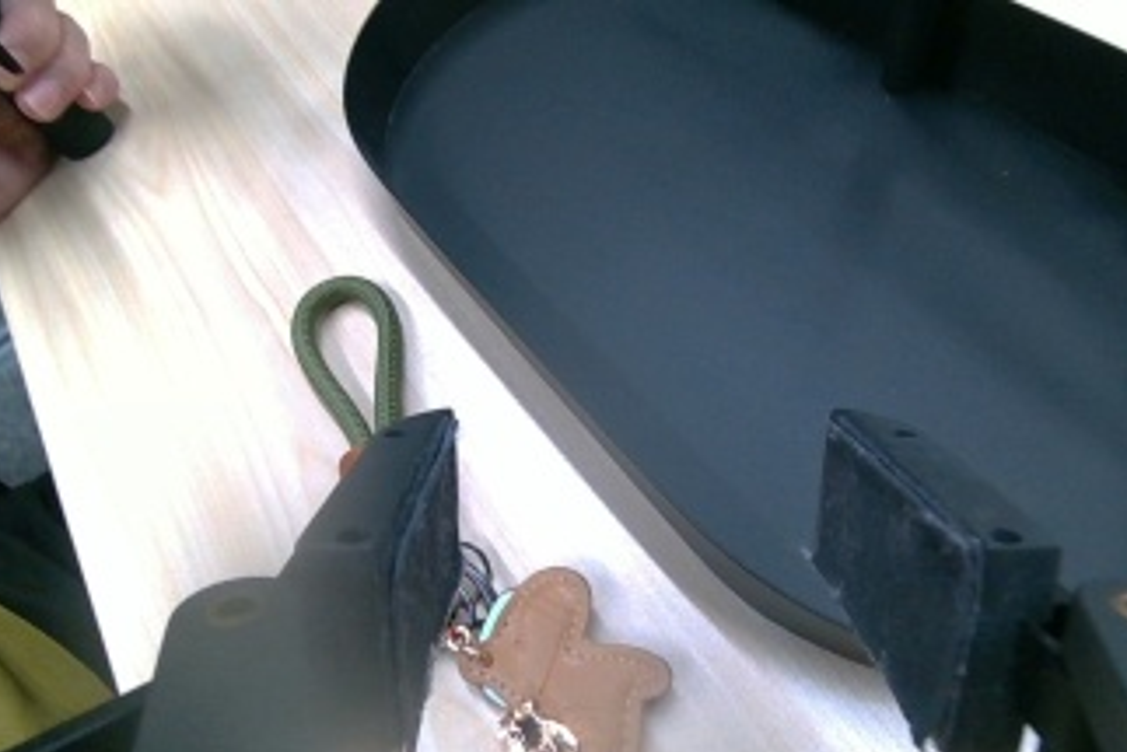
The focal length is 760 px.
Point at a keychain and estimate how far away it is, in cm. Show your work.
Position in the image: (572, 687)
Edges: (500, 724), (639, 651)
Size in the image = √((639 - 500)² + (724 - 651)²) = 157 px
Real size ≈ 3.6 cm
Distance = focal length × real size / size in the image = 760 × 3.6 / 157 = 17.4 cm
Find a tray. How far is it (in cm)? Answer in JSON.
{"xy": [789, 211], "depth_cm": 21.8}
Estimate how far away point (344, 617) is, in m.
0.071
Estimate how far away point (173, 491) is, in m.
0.223
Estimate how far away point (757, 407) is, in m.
0.193
